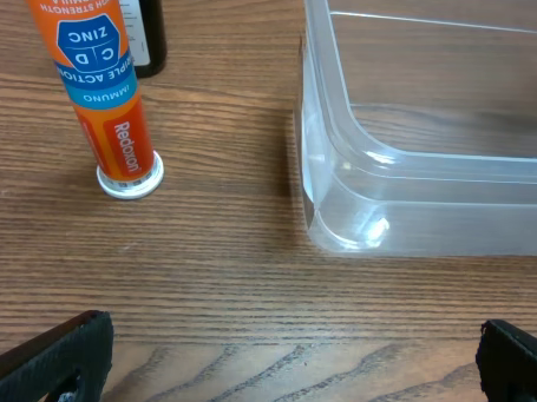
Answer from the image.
If this photo were flipped top to bottom, which half would the orange tube @ column 76, row 12 appear in, left or right? left
If a second camera were placed far out along the first camera's view direction, facing back at it, which object would it see as closer, the orange tube @ column 76, row 12 or the dark bottle @ column 152, row 44? the dark bottle
If they were matching objects, which would take up fewer pixels in this wrist-camera shot, the orange tube @ column 76, row 12 or the dark bottle @ column 152, row 44? the dark bottle
After a horizontal flip (left swapped with right), which half of the image would the orange tube @ column 76, row 12 be in, left or right? right
